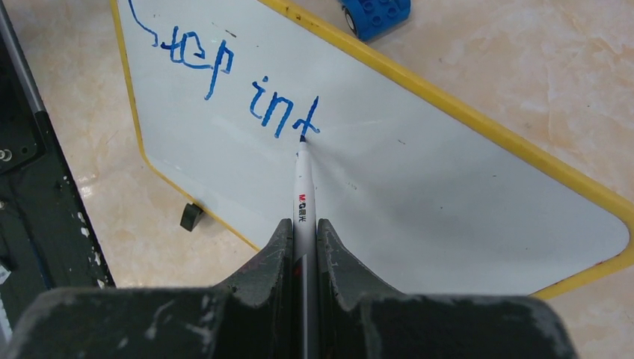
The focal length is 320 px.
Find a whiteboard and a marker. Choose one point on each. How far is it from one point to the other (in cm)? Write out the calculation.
Whiteboard: pixel (452, 217), depth ≈ 16.0 cm
Marker: pixel (304, 218), depth ≈ 13.5 cm
Difference in the image plane ≈ 7.2 cm
Depth difference = 16.0 - 13.5 = 2.5 cm
Straight-line distance = sqrt(difference in the image plane^2 + depth difference^2) = sqrt(7.2^2 + 2.5^2) = 7.6 cm
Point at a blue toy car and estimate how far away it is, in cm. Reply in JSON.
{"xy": [373, 15], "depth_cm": 30.1}
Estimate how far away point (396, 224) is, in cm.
18.3
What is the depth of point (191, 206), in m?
0.296
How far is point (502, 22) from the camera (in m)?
0.307
